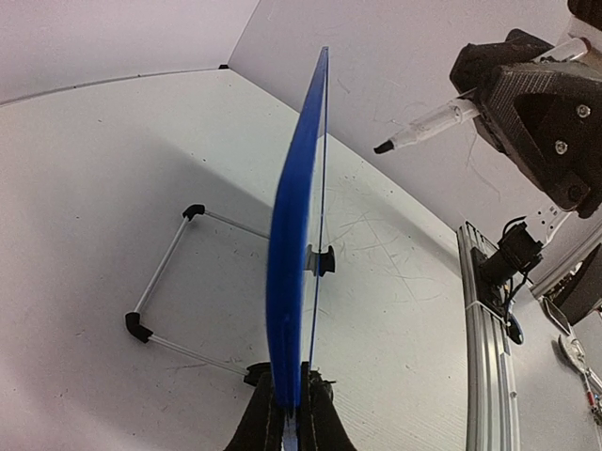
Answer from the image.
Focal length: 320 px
Tell me how far into the scene the spot at pixel column 103, row 104 sits, measured from the camera. Answer in mm. Answer in JSON.

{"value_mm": 393}

Tell me how far into the scene the spot at pixel column 507, row 271 sits, measured from the camera. Answer in mm. Answer in JSON.

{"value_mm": 532}

Tell me how far into the scene the spot at pixel column 325, row 373 sits, measured from the camera. Answer in mm. Answer in JSON.

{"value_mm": 273}

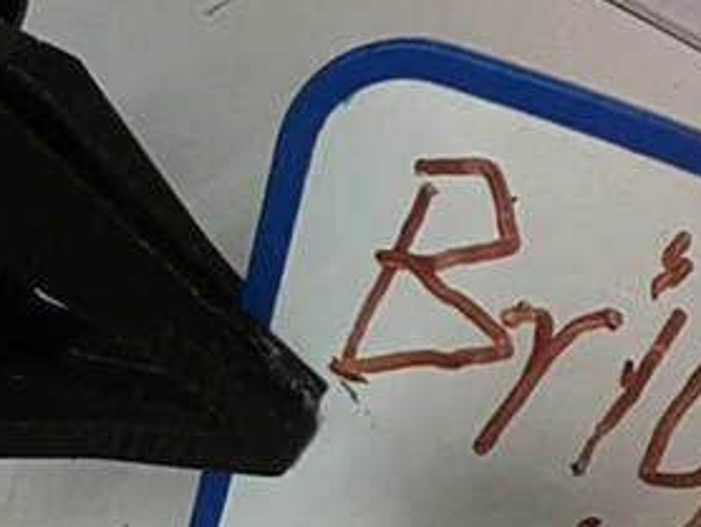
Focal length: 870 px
Tell me how far into the scene the spot at pixel column 677, row 301 sits, measured from the camera. Answer in mm. Answer in JSON.

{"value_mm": 123}

Tell me how far into the scene the spot at pixel column 228, row 525 sits, measured from the camera. Answer in mm. Answer in JSON.

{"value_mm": 160}

Tell me how far into the scene the spot at pixel column 571, row 59 sits, measured from the camera. Answer in mm. Answer in JSON.

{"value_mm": 484}

